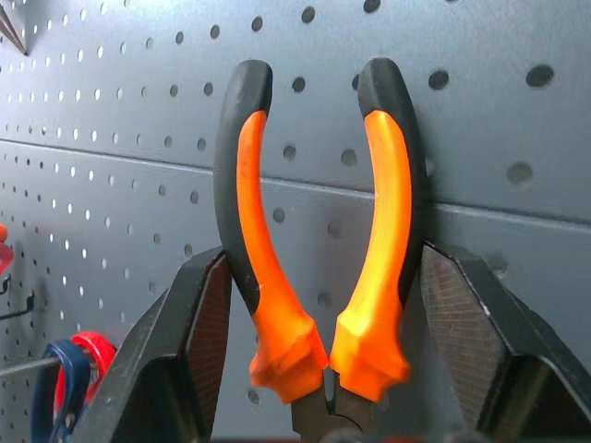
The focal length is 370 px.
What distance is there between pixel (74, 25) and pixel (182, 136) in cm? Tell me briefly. Best guess: 14.3 cm.
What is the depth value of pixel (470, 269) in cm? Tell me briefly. Maybe 7.6 cm.
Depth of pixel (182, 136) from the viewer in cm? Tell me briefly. About 16.8 cm from the camera.
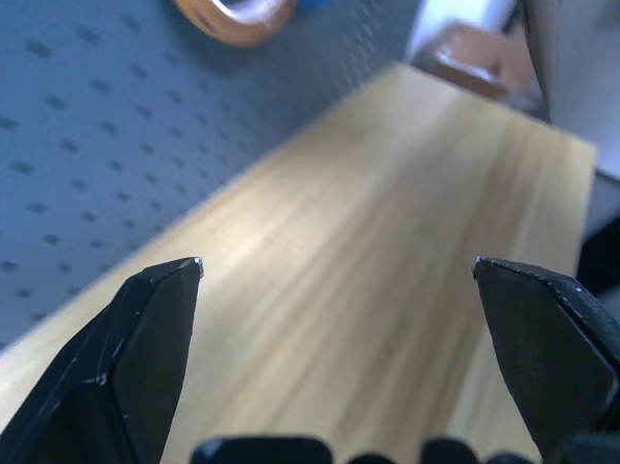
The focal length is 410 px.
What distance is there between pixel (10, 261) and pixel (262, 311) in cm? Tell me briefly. Best guess: 14.6 cm.
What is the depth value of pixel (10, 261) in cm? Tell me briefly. Maybe 20.4 cm.
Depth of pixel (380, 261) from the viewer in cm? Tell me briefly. About 33.1 cm from the camera.
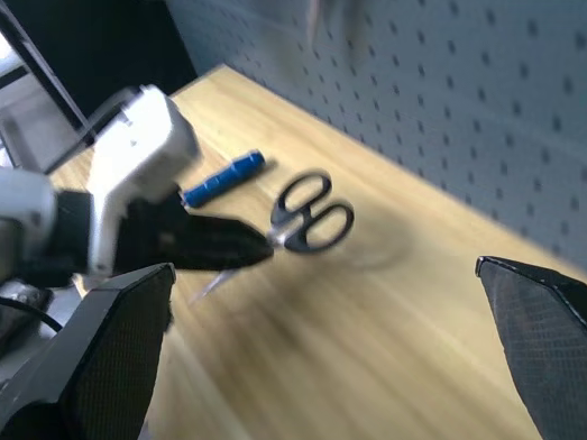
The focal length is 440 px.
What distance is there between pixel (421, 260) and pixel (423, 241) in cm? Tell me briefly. Best guess: 1.7 cm.
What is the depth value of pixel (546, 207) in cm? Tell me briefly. Maybe 28.5 cm.
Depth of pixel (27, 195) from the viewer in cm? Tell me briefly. About 22.4 cm from the camera.
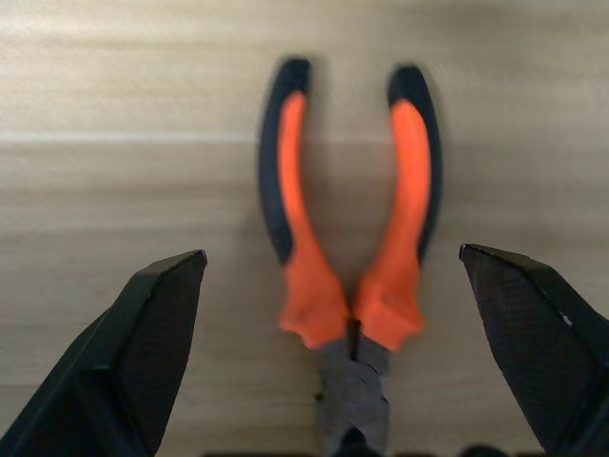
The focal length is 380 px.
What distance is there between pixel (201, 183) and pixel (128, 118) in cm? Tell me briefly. Best guess: 3.5 cm.
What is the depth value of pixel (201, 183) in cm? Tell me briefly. Maybe 13.1 cm.
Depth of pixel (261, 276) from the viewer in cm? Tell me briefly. About 12.9 cm from the camera.
